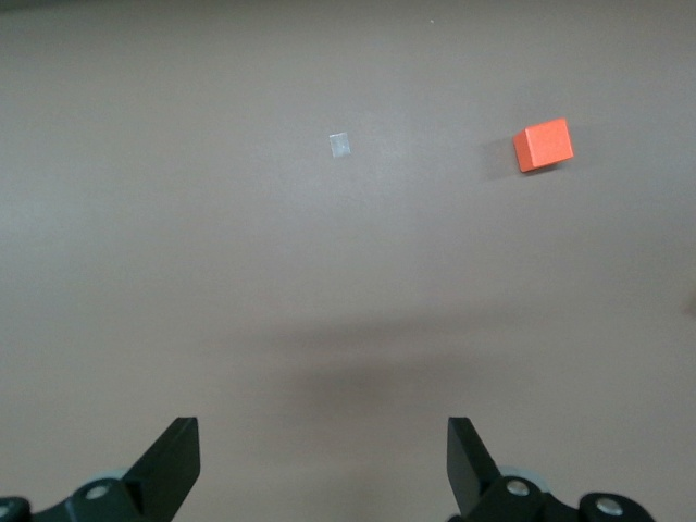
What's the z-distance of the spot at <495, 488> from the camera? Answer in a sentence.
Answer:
Seen from the camera, the spot at <495, 488> lies at a depth of 10.6 centimeters.
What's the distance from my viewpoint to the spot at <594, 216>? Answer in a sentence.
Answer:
Relative to the camera, the spot at <594, 216> sits at a depth of 55.4 centimeters.
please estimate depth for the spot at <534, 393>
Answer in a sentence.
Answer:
Relative to the camera, the spot at <534, 393> sits at a depth of 57.6 centimeters.
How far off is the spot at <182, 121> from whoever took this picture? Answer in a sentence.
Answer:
Looking through the camera, the spot at <182, 121> is about 57.4 centimeters away.
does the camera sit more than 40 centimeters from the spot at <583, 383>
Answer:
Yep
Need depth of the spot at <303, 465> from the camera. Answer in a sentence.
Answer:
The spot at <303, 465> has a depth from the camera of 60.2 centimeters.
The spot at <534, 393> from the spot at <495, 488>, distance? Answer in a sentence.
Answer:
The straight-line distance between the spot at <534, 393> and the spot at <495, 488> is 53.1 centimeters.
